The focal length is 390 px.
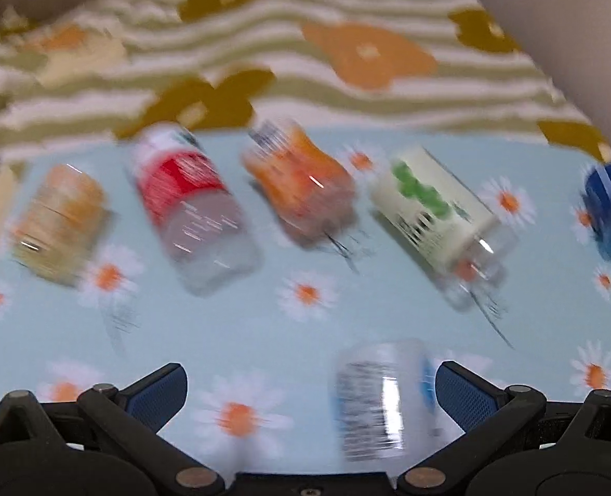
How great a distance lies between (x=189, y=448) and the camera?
0.720 ft

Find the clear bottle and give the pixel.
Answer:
(384,398)

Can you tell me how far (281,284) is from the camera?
282 millimetres

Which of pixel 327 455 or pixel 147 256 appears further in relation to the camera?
pixel 147 256

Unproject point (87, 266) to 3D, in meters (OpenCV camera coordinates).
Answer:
(-0.181, 0.012, 0.286)

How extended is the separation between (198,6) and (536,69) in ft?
2.886

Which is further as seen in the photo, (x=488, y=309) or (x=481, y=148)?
(x=481, y=148)

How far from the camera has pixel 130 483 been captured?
0.172 feet

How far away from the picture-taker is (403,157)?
270 mm

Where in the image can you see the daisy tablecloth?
(266,334)

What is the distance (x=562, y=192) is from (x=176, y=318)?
15.28 inches

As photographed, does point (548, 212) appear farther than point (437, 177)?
Yes

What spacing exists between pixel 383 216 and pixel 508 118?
41.5 centimetres

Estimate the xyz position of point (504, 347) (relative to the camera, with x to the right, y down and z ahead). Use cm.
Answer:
(15.0, 7.3, 25.9)

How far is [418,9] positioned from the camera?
34.66 inches

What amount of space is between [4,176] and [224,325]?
2.179 ft

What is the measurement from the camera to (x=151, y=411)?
110mm

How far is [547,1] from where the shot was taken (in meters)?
0.772

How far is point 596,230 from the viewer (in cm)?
31.7
